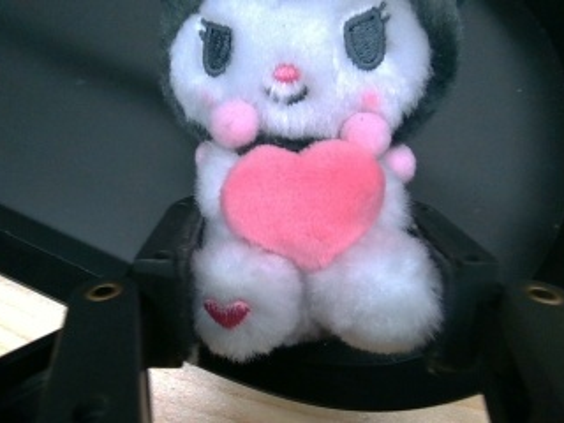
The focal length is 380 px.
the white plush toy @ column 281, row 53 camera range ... 7.7 centimeters
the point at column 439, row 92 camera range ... 8.4 centimeters
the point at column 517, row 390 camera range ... 6.4 centimeters
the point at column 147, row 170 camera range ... 12.3 centimeters
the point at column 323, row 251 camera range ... 7.3 centimeters
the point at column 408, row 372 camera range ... 11.2 centimeters
